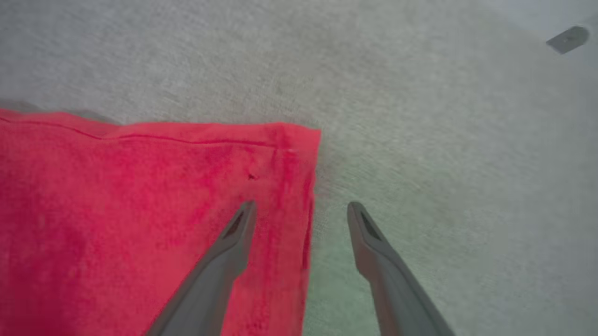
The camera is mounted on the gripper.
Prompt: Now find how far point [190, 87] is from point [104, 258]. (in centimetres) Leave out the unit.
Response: 9.3

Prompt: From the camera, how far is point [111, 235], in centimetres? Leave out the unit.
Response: 10.3

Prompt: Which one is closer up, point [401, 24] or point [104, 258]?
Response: point [104, 258]

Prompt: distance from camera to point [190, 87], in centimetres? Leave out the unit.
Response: 12.2

